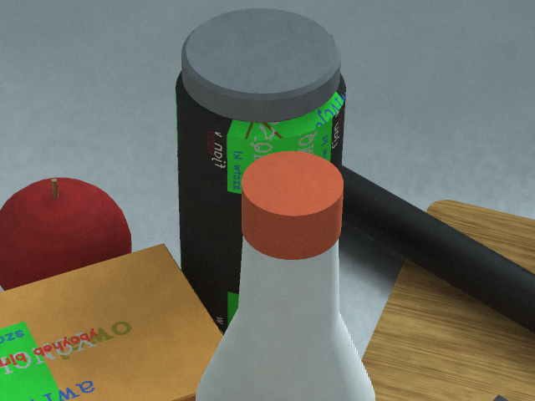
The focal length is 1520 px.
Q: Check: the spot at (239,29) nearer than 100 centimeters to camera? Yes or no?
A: yes
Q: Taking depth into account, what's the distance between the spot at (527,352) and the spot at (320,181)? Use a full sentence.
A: As the crow flies, the spot at (527,352) to the spot at (320,181) is 30.0 centimeters.
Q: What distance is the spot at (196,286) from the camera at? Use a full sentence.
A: The spot at (196,286) sits 70.0 centimeters from the camera.
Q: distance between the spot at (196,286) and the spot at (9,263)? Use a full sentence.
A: The 3D distance between the spot at (196,286) and the spot at (9,263) comes to 8.6 centimeters.
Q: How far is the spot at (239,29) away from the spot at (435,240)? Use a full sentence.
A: The spot at (239,29) and the spot at (435,240) sit about 15.7 centimeters from each other.
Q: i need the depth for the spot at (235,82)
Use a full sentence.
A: From where the picture was taken, the spot at (235,82) is about 62.4 centimeters away.
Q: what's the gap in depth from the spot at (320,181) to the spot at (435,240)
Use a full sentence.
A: The offset in depth of the spot at (435,240) relative to the spot at (320,181) is 29.5 centimeters.
